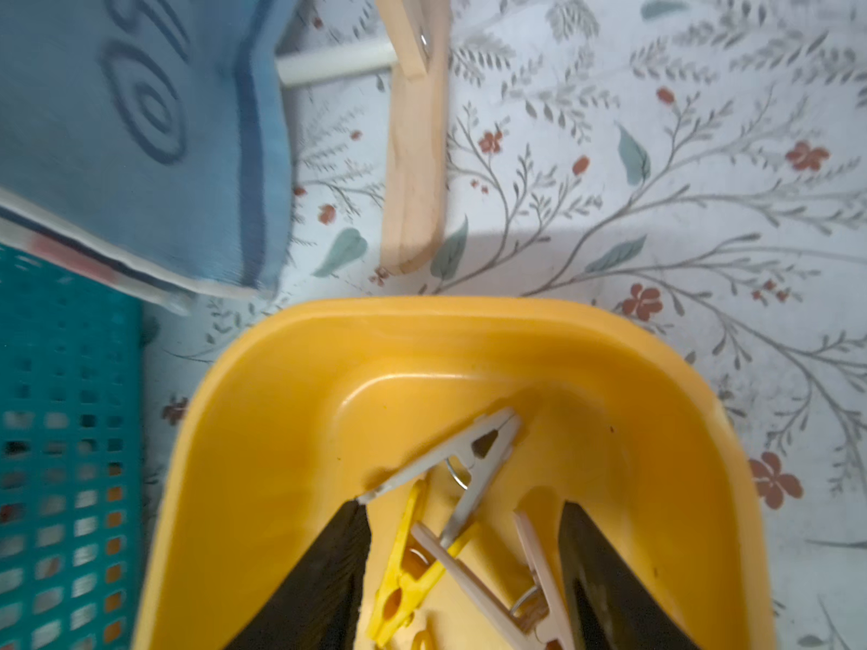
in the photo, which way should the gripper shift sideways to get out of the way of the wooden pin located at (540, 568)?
left
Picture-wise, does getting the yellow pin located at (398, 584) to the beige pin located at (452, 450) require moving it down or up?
up
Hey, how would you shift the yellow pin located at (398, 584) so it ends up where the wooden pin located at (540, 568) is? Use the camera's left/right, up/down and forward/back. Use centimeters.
right by 5.3 / up by 1.2 / back by 1.0
